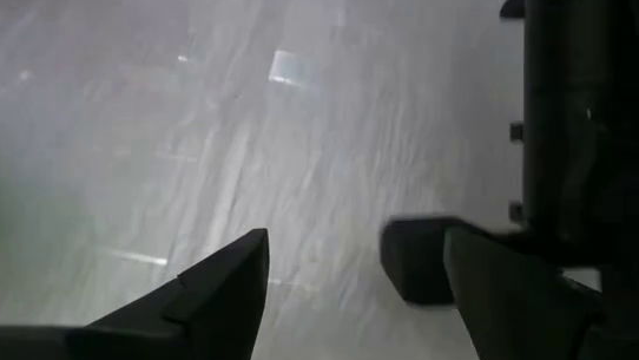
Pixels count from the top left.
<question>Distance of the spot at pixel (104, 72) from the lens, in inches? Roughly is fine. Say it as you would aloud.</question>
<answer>ten inches</answer>
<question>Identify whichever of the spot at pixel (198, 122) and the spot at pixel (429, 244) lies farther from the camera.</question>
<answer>the spot at pixel (198, 122)</answer>
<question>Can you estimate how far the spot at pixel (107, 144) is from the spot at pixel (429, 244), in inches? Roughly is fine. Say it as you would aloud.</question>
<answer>eight inches</answer>
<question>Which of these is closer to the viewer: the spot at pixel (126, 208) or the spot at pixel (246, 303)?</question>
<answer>the spot at pixel (246, 303)</answer>
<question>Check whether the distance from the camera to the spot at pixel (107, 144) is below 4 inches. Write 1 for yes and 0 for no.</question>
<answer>0</answer>
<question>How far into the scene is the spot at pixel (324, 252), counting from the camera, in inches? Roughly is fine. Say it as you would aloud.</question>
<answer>nine inches</answer>
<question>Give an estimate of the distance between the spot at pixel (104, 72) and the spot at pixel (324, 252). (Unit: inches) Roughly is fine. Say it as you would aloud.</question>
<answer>eight inches</answer>
